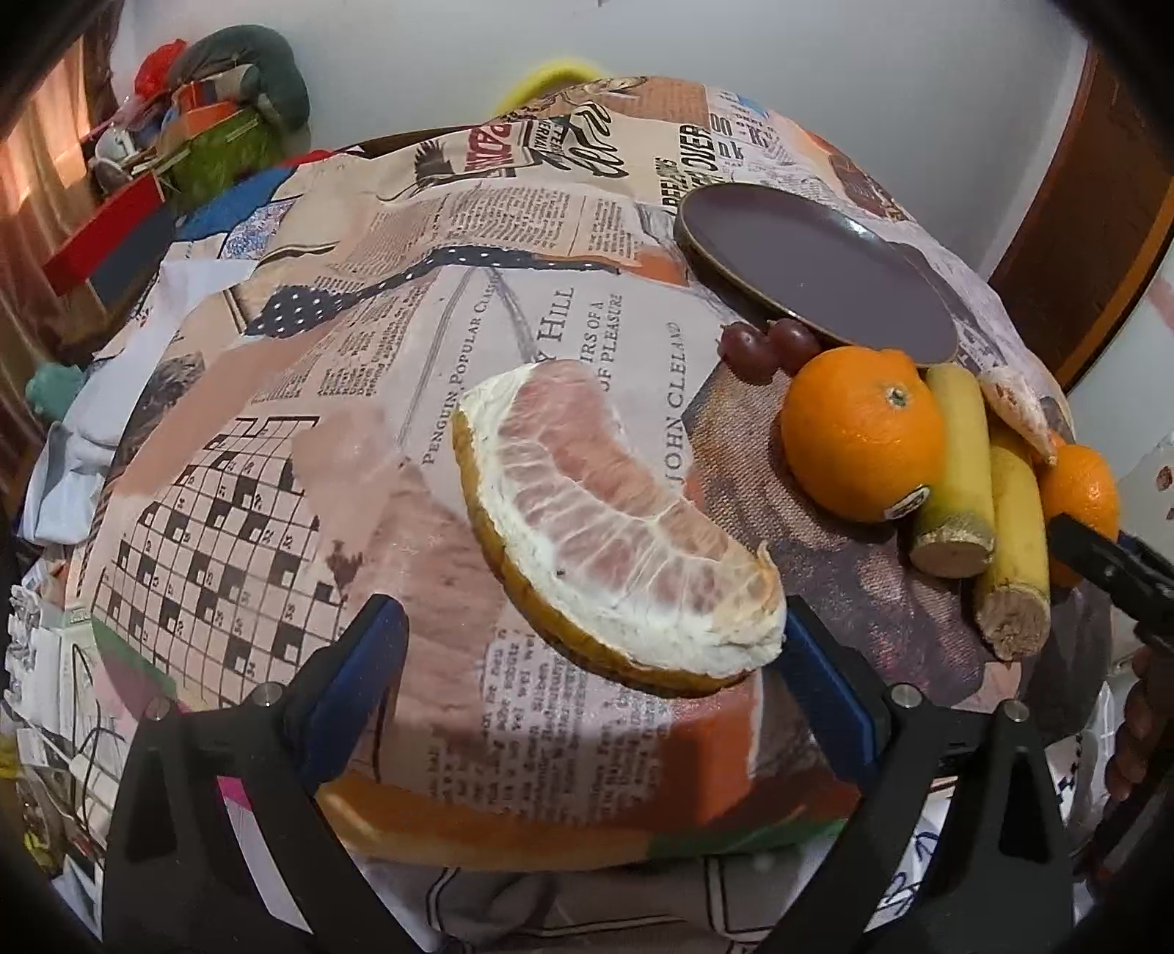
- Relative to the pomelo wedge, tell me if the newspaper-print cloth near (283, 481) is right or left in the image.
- left
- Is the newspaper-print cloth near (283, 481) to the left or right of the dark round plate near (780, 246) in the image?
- left
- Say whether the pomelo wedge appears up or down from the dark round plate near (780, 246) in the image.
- down
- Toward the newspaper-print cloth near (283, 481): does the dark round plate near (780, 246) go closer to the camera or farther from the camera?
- closer
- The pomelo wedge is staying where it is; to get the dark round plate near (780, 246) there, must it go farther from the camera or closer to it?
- closer
